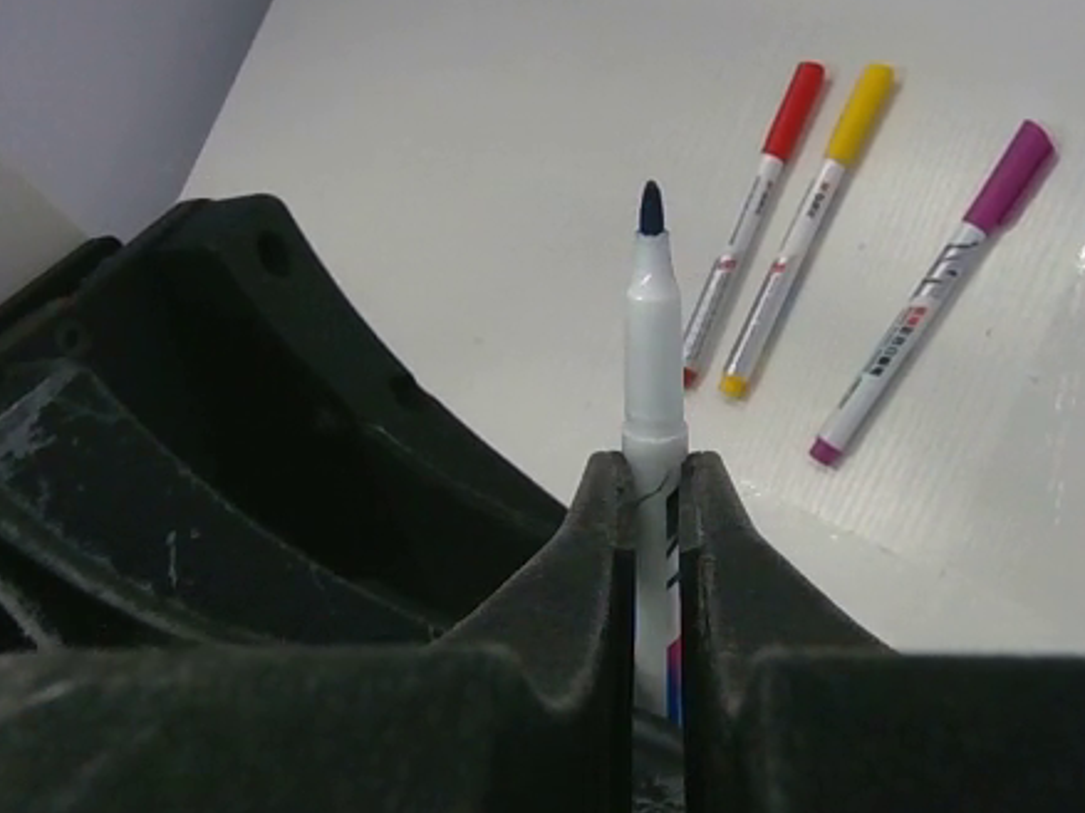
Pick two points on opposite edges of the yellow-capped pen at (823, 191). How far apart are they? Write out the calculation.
Actual span ~ 14.2 cm
Endpoints: (726, 395), (885, 64)
Span in pixels = sqrt((885 - 726)**2 + (395 - 64)**2) = 367 px
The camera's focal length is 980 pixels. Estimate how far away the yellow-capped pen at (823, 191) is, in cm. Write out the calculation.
Depth = focal length * actual span / span in pixels = 980 * 14.2 / 367 = 37.9 cm
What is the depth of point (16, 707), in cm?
3.4
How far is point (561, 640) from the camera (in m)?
0.079
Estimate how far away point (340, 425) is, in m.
0.159
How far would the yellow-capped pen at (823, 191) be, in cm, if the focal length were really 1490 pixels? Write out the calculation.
Depth = focal length * actual span / span in pixels = 1490 * 14.2 / 367 = 57.7 cm
